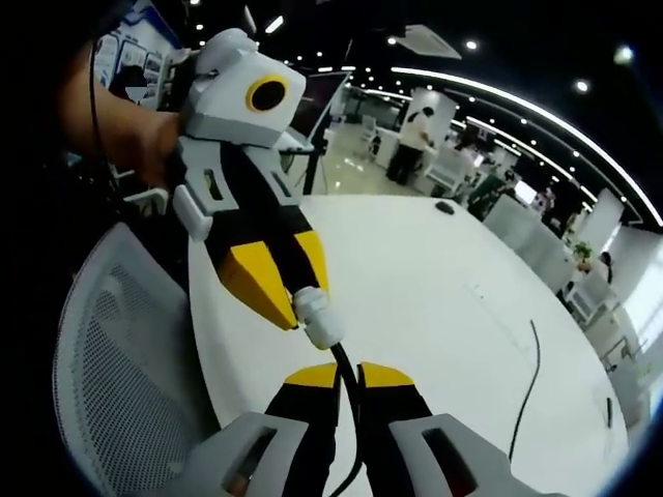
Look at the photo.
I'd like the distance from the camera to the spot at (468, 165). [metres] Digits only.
2.44

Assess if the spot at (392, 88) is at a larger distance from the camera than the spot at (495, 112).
Yes.

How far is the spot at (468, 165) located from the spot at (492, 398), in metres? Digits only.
3.02

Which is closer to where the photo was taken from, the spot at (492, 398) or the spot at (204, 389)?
spot at (204, 389)

